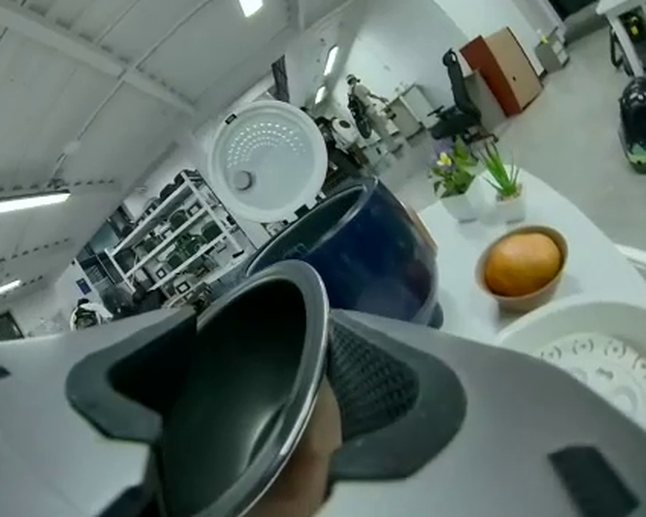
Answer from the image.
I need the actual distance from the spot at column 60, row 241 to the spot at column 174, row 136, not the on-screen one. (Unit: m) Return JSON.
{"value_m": 3.25}
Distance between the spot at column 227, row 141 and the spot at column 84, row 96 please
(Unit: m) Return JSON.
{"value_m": 2.24}
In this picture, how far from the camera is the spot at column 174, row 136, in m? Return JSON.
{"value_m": 2.58}
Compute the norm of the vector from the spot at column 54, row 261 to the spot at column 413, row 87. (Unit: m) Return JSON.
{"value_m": 7.68}
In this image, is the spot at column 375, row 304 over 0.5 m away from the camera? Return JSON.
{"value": false}
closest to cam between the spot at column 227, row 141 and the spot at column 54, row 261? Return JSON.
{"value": "spot at column 227, row 141"}
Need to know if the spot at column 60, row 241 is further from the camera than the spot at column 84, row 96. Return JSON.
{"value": true}
